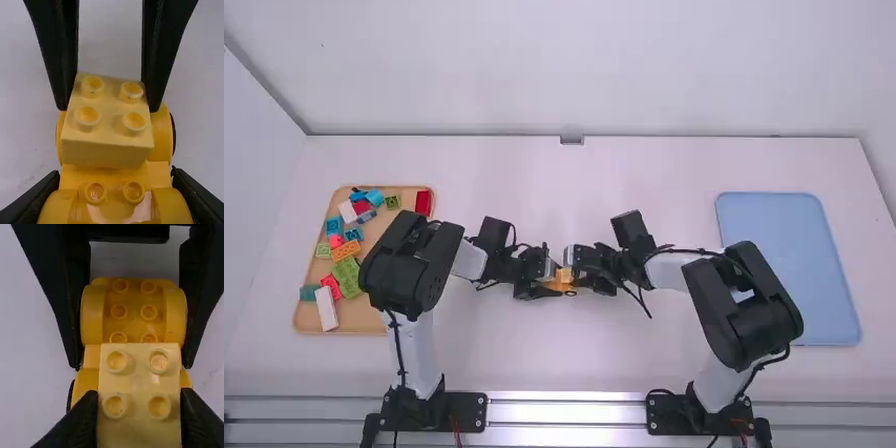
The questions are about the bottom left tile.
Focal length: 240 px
What vertical correction in the tool frame aligns the tool tip with the paler four-studded block @ (139, 376)?
Up by 0.5 in.
